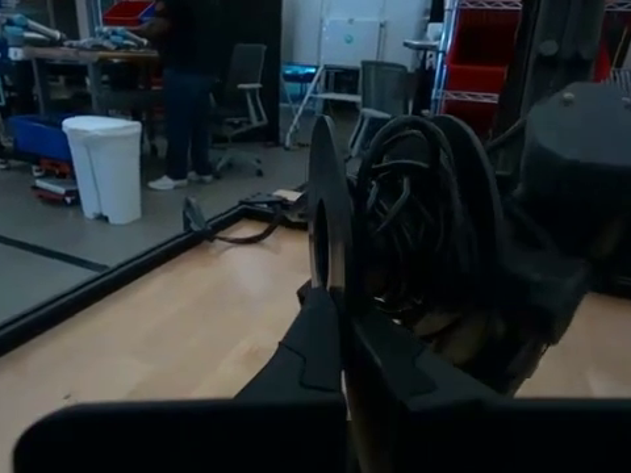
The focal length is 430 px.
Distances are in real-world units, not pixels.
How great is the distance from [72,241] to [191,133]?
124.4 centimetres

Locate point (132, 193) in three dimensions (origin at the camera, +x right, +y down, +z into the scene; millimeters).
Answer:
(-1183, -275, 2717)

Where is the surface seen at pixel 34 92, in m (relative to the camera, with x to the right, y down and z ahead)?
(-2.185, -1.120, 3.254)

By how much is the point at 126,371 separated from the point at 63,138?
2960mm

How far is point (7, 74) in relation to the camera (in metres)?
3.251

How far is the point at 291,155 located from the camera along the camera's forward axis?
4.586 meters

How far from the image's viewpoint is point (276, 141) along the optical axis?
454.8 centimetres

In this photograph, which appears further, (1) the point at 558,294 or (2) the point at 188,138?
(2) the point at 188,138

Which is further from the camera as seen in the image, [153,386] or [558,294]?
[153,386]

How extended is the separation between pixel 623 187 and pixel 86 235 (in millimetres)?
2768

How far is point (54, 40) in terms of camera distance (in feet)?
10.872

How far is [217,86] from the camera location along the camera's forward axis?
345.6 cm

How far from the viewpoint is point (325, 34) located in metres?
4.747

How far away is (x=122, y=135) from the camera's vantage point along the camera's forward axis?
252.6 cm

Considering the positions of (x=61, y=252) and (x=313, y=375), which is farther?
(x=61, y=252)

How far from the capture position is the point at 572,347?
1.400 feet

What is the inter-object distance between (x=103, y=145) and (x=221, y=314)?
2441 millimetres
